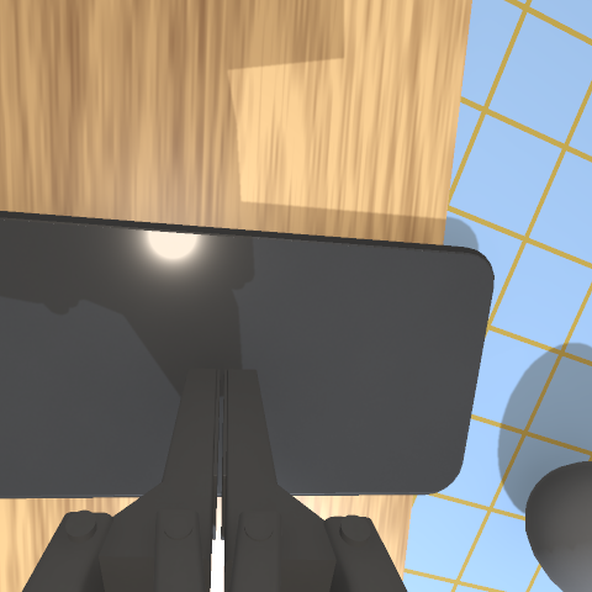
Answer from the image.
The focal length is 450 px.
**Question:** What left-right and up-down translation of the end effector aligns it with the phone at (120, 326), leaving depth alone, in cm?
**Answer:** 2.6 to the left; 1.5 up

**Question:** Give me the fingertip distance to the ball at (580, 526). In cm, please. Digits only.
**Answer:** 10.6

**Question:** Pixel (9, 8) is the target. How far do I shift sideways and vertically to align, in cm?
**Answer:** 5.1 to the left; 8.7 up

